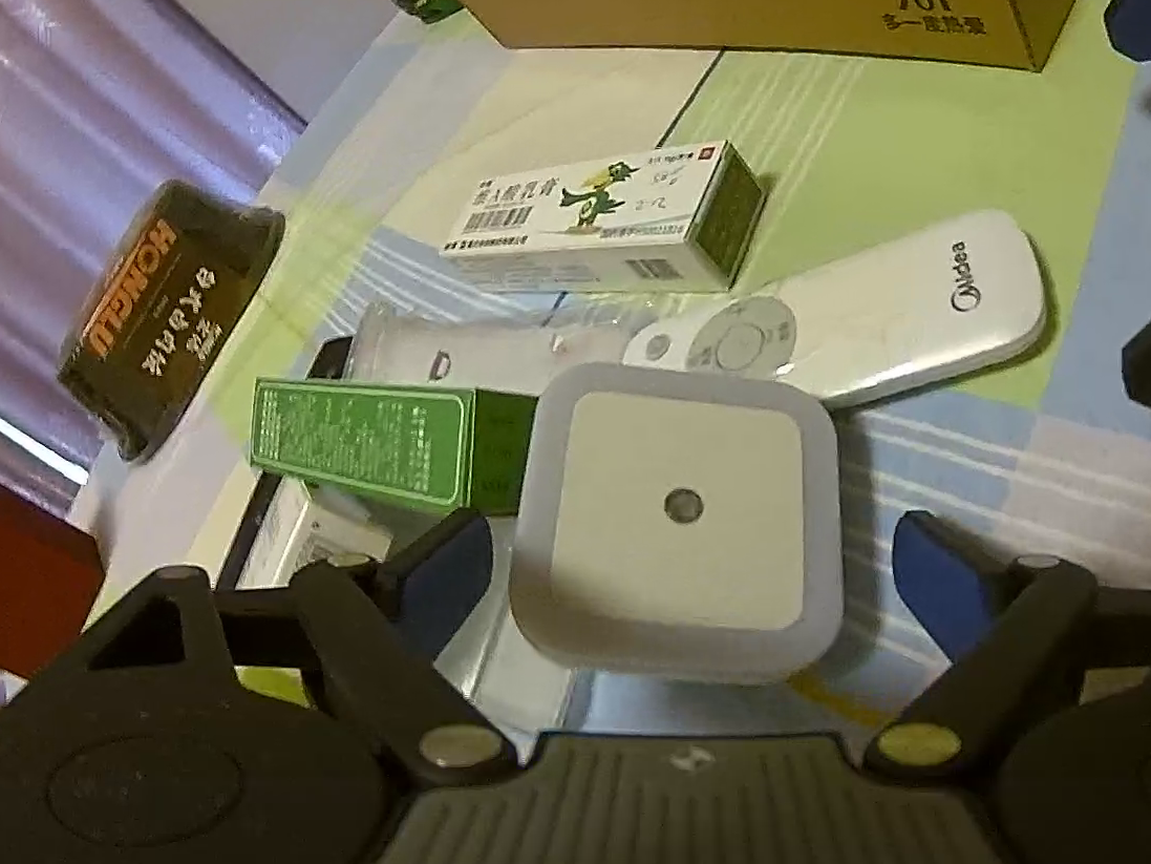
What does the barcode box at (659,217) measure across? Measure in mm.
45 mm
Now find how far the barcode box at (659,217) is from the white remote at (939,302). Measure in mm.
91 mm
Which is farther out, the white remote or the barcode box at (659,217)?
the barcode box
